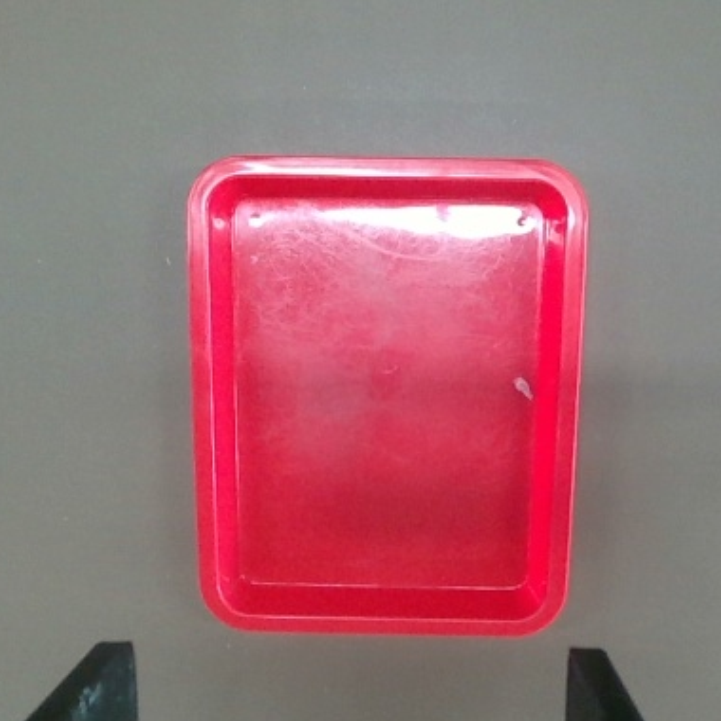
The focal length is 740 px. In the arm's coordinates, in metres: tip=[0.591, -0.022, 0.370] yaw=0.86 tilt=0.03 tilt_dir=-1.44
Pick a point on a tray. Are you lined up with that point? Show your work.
Tray: at (388, 414)
Where the gripper would land: (398, 406)
Error right in the image ≈ -0.007 m
Error up in the image ≈ -0.006 m
Image right, in the arm's axes = (cos(yaw), sin(yaw)) = (cos(0.86), sin(0.86)) = (0.652, 0.758)
Image up, in the arm's axes = (-sin(yaw), cos(yaw)) = (-0.758, 0.652)
Move = error right · image right + error up · image up = -0.007 · (0.652, 0.758) + (-0.006) · (-0.758, 0.652) = (0.000, -0.009) m
Target = tip + move = (0.591, -0.022) + (0.000, -0.009) = (0.591, -0.031) m
Distance to move = √(0.000² + (-0.009)²) = 0.009 m
Lined up (within 0.02 m)? 0.009 < 0.02, so yes
